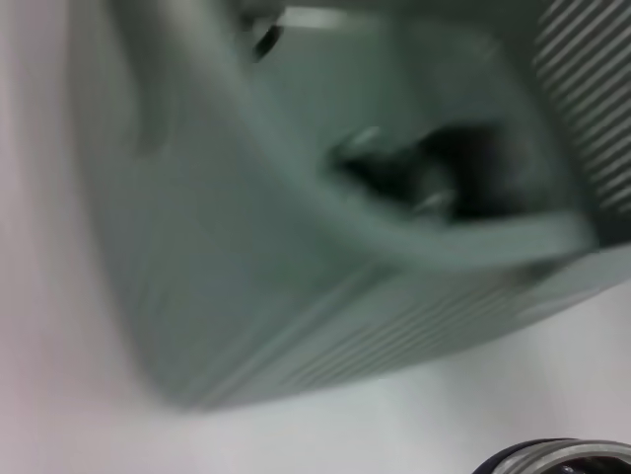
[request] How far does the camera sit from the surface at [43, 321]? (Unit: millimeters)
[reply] The depth is 284 mm.
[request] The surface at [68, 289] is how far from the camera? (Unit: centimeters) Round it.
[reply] I'd say 30 cm.
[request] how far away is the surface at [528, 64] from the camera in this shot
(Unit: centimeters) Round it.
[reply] The camera is 45 cm from the surface at [528, 64].
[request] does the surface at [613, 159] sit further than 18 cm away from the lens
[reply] Yep.
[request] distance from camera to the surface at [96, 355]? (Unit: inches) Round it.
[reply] Roughly 11 in.
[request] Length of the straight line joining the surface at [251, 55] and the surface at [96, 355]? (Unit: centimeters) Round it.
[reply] Roughly 23 cm in a straight line.
